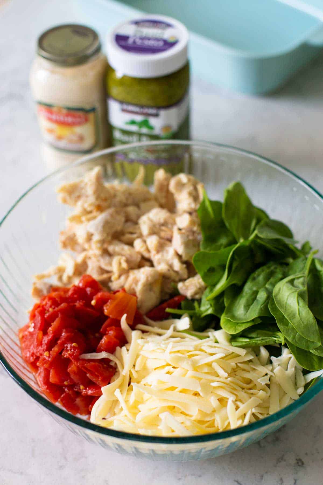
<question>the depth at the spot at 134,215? Reply in plain English.</question>
<answer>0.768 metres, roughly.</answer>
<question>How far off is the jar of mayonnaise @ 69,93 from the metal jar lid @ 69,44? Reply in plain English.</question>
<answer>About 0.050 metres.</answer>
<question>farther from camera: the metal jar lid @ 69,44 or the diced tomato @ 74,338? Reply in plain English.</question>
<answer>My answer is the metal jar lid.</answer>
<question>I'd like the distance from the camera to the jar of mayonnaise @ 69,93. Reply in plain English.</question>
<answer>Maybe 0.829 metres.</answer>
